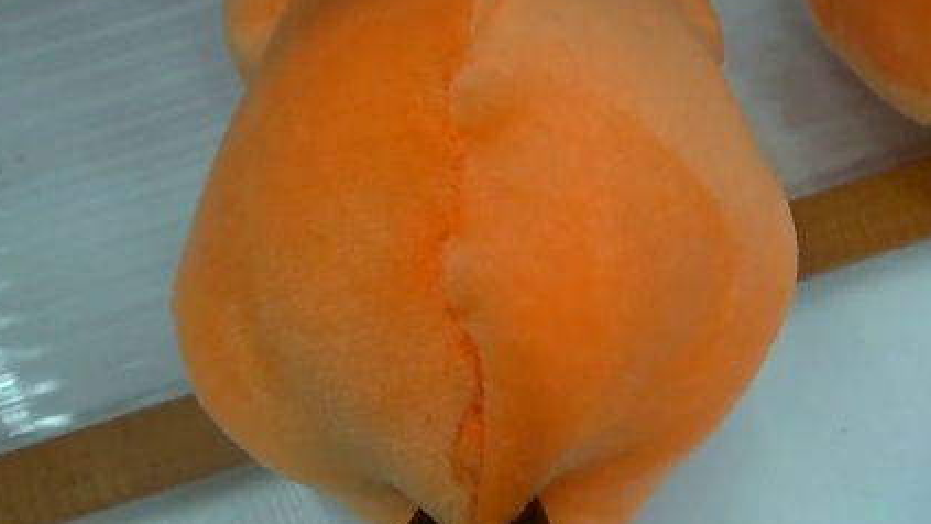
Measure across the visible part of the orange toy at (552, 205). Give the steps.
Actual size ~ 9.2 cm
Opposite edges: (221, 146), (796, 249)
Size in pixels = sqrt((796 - 221)**2 + (249 - 146)**2) = 584 px
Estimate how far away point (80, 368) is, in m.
0.23
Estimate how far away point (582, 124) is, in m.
0.11
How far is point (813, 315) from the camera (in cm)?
24.1
